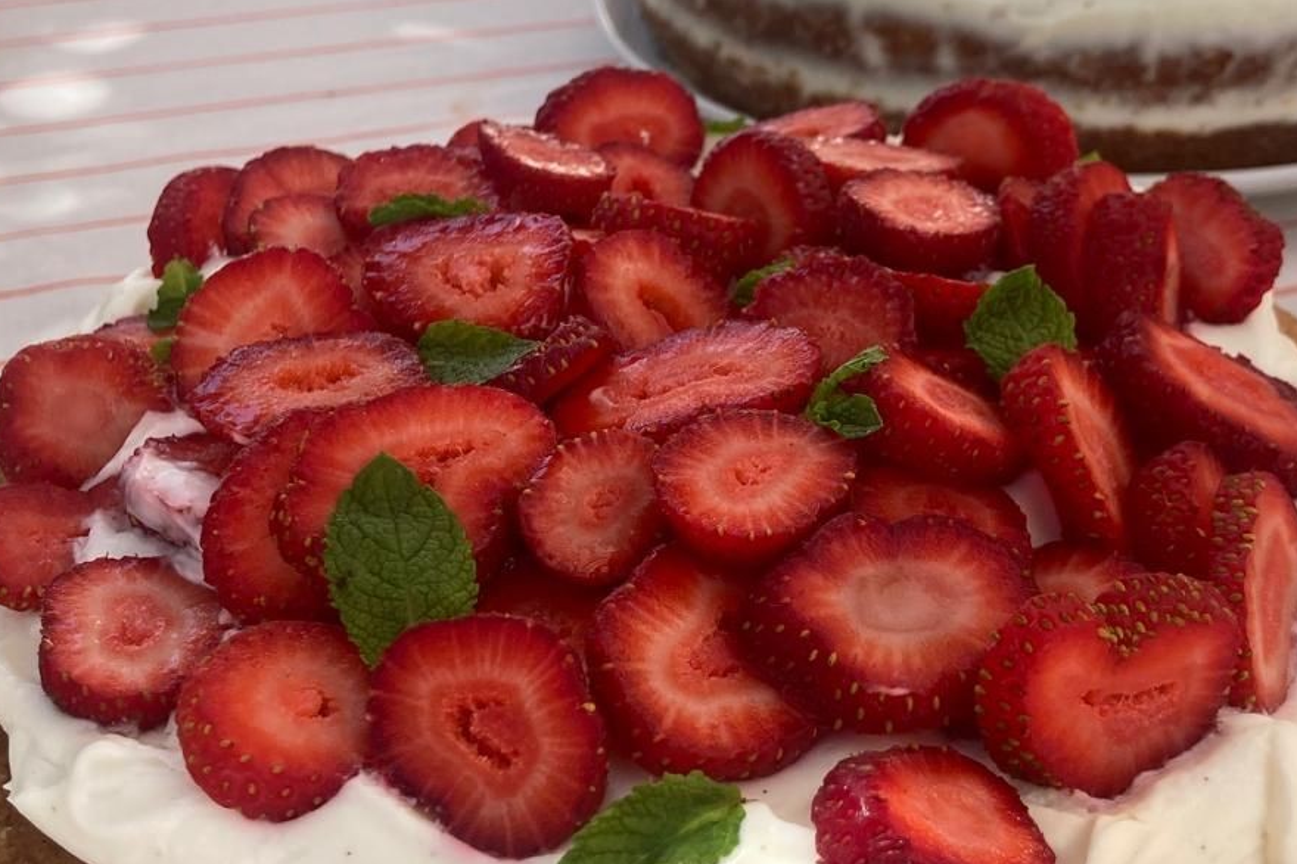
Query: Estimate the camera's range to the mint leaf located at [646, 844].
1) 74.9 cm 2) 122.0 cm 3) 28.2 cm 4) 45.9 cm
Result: 4) 45.9 cm
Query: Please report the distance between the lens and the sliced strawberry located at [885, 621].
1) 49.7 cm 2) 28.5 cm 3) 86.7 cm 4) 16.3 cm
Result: 1) 49.7 cm
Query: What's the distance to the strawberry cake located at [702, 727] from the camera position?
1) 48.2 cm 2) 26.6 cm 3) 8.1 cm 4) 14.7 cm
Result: 1) 48.2 cm
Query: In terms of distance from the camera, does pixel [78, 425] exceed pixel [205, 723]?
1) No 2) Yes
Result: 2) Yes
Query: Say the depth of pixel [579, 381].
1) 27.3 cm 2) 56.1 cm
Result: 2) 56.1 cm
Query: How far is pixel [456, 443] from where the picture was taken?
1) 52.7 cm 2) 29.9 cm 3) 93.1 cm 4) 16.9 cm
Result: 1) 52.7 cm
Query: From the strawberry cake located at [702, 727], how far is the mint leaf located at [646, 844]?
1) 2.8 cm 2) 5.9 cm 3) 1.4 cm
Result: 1) 2.8 cm
